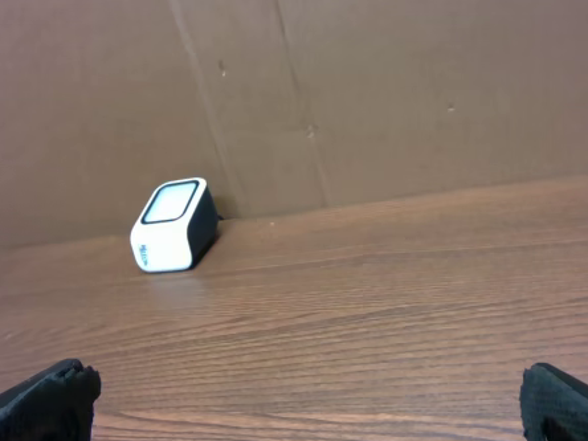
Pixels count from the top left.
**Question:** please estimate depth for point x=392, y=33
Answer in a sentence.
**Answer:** The camera is 530 millimeters from point x=392, y=33.

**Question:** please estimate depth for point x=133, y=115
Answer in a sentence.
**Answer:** The camera is 680 millimeters from point x=133, y=115.

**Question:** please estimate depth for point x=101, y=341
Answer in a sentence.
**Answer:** The camera is 480 millimeters from point x=101, y=341.

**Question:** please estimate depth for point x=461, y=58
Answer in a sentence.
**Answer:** The camera is 522 millimeters from point x=461, y=58.

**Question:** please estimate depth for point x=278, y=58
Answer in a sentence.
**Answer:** The camera is 580 millimeters from point x=278, y=58.

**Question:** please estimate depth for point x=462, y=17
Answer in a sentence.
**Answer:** The camera is 502 millimeters from point x=462, y=17.

